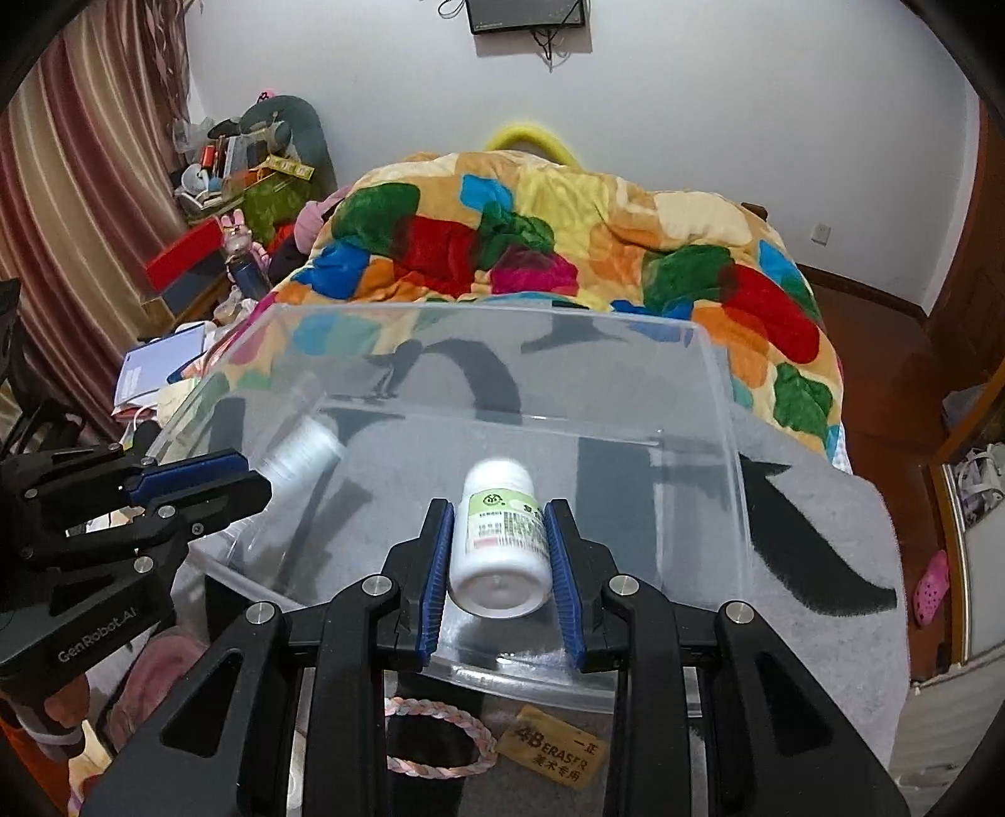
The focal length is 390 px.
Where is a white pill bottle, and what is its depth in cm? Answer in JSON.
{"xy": [499, 540], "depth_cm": 9.6}
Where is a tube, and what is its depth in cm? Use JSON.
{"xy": [301, 450], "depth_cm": 23.0}
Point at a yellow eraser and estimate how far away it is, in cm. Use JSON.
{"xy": [553, 744], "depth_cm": 10.6}
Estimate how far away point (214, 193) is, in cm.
115.6
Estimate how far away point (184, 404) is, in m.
0.159
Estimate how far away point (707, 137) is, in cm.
99.9
